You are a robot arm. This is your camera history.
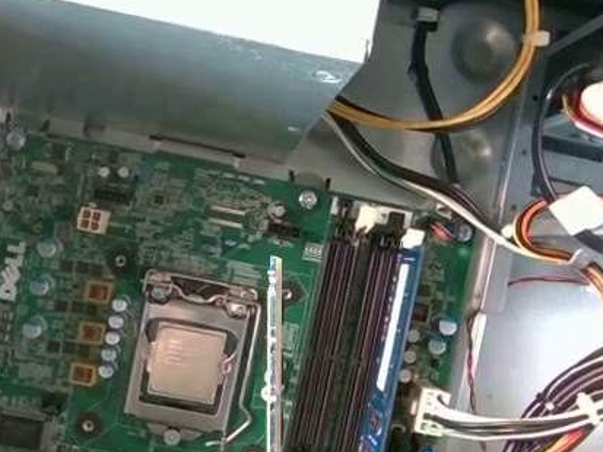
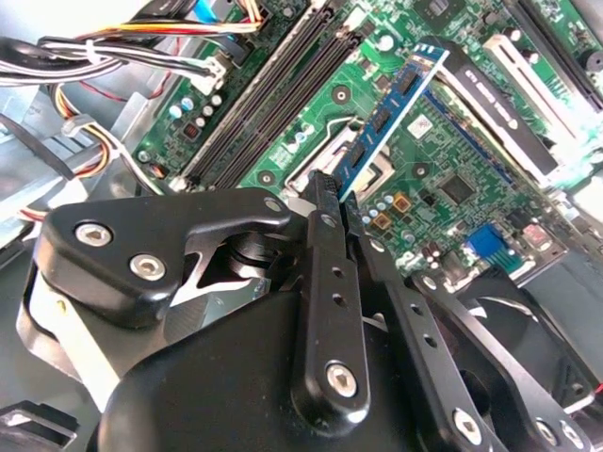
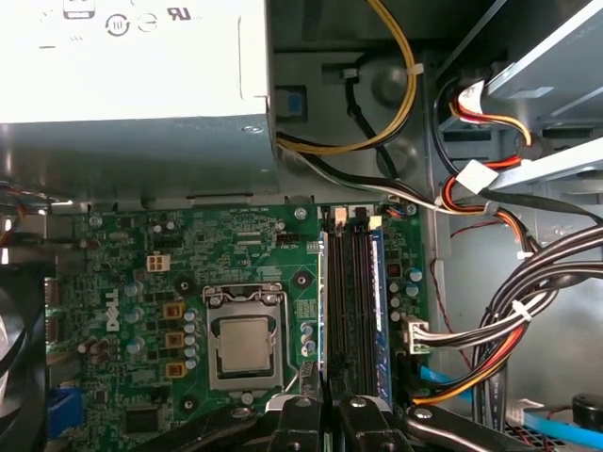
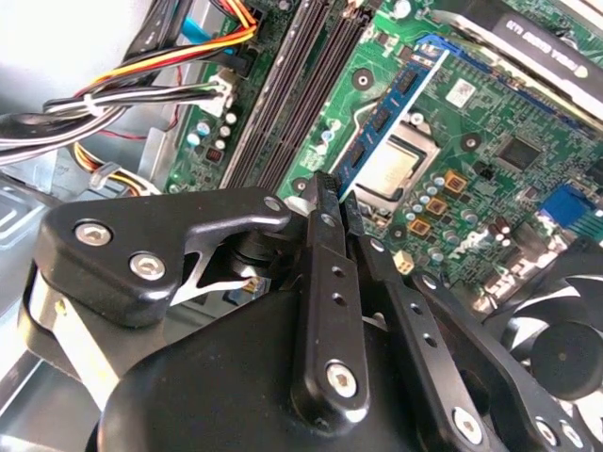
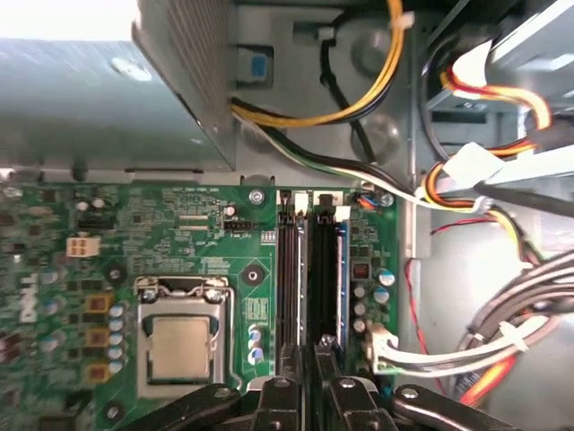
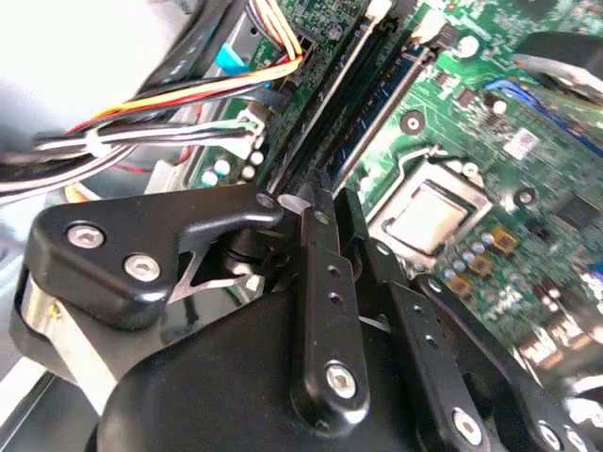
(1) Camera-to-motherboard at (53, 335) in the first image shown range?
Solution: around 10 inches
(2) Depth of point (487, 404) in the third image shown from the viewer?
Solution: around 8 inches
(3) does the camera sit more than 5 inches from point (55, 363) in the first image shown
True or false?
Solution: true
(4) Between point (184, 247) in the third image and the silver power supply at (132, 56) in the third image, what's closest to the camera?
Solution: the silver power supply at (132, 56) in the third image
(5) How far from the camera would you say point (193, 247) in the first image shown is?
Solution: around 10 inches
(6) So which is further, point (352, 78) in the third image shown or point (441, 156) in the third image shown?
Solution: point (352, 78) in the third image shown
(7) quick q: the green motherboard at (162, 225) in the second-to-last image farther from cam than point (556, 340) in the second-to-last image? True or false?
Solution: false
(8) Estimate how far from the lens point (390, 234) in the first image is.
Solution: around 10 inches
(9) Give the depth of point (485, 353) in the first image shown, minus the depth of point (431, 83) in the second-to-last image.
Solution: 4 inches
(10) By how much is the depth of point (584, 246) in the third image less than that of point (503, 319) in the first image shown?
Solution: 4 inches
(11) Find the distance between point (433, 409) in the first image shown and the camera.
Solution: around 10 inches
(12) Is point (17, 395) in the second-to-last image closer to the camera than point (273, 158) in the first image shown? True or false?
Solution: true
